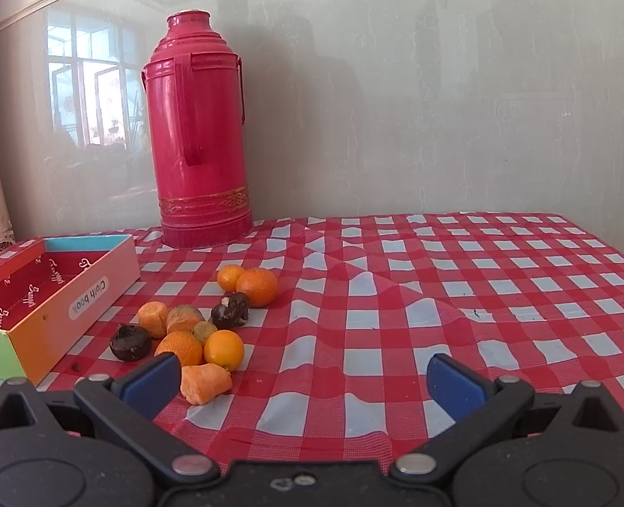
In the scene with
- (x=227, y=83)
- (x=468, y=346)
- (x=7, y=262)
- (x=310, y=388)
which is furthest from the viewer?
(x=227, y=83)

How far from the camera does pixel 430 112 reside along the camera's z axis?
61.4 cm

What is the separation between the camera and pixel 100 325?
349 mm

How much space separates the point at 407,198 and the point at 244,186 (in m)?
0.29

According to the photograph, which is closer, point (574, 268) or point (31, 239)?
point (574, 268)

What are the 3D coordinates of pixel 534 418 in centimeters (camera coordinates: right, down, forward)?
(5.5, 4.0, 7.5)

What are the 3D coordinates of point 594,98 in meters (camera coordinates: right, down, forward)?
(0.575, -0.320, 0.564)

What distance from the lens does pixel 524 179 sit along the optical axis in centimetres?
63.8

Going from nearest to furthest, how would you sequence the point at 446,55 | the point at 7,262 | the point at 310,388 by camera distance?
the point at 310,388 → the point at 7,262 → the point at 446,55

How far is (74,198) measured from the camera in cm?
70.1

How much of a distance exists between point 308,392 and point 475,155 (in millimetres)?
558

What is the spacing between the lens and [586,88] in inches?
22.08

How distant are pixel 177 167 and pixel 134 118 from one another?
9.25 inches

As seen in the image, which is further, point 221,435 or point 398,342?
point 398,342

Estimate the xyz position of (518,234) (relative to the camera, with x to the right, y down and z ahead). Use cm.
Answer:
(32.7, -3.3, 53.8)

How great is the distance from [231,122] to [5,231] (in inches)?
24.55

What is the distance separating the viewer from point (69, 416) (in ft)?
0.23

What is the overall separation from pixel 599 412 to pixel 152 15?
0.79 meters

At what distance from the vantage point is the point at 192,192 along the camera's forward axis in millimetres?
530

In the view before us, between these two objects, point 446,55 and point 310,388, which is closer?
point 310,388

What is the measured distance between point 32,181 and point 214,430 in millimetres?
798

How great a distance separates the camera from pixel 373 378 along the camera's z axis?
26.7 centimetres

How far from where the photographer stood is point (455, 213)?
2.127ft
